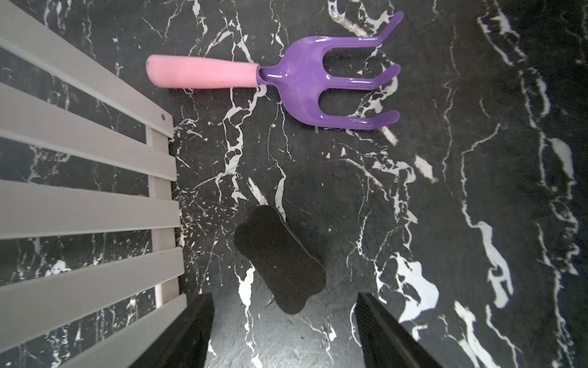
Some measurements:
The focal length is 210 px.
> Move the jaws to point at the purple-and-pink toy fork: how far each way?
1.1 centimeters to the right; 8.6 centimeters up
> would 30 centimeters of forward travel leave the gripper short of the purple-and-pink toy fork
no
